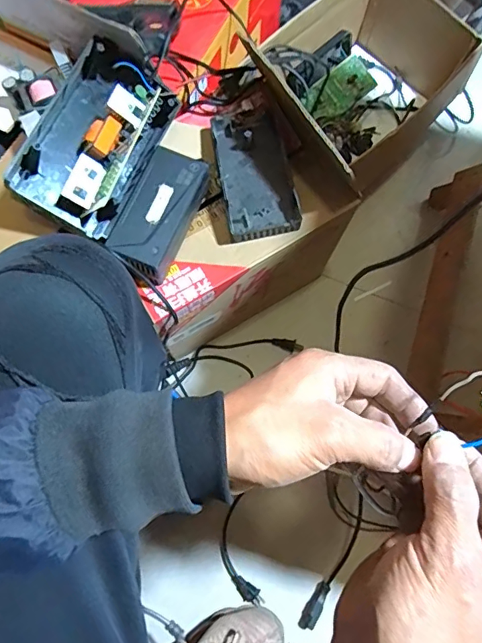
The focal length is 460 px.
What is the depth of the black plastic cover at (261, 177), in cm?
60.3
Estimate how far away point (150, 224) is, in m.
0.541
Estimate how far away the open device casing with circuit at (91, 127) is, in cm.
55.1
